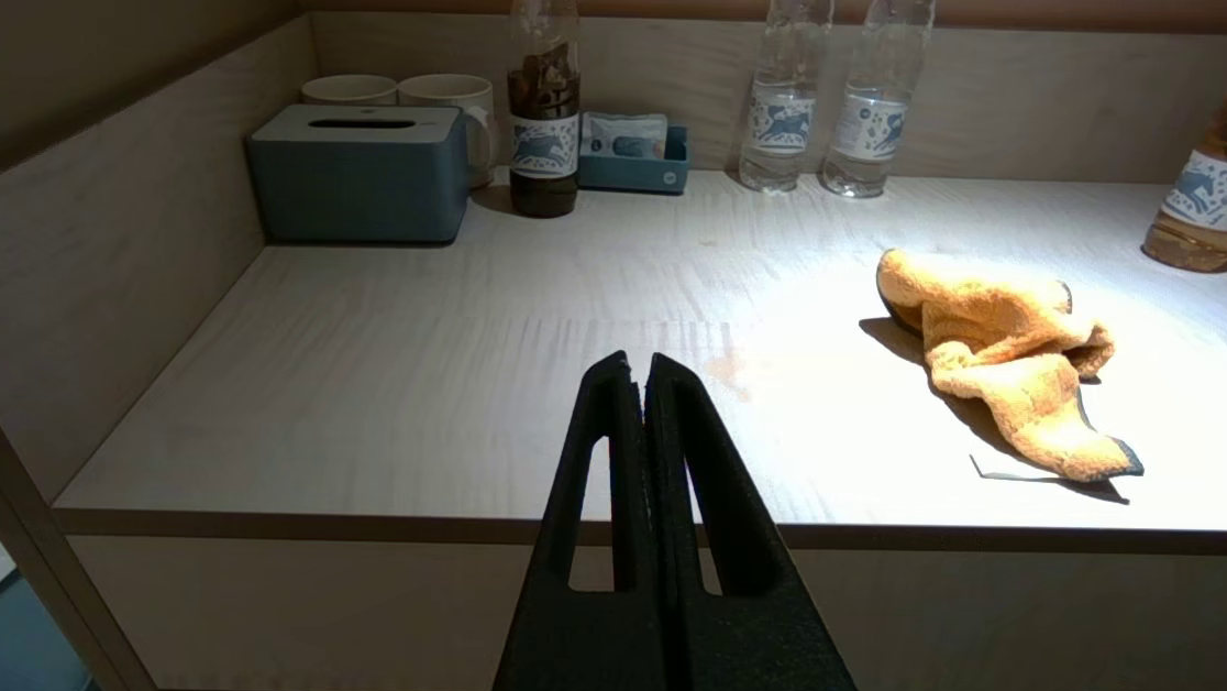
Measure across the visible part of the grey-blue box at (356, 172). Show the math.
Physical size ≈ 11.8 cm
Edge pixels: (356, 107), (356, 241)
Apparent size = 241 - 107 = 134 px
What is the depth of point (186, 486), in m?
0.385
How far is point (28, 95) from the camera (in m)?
0.365
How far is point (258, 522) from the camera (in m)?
0.373
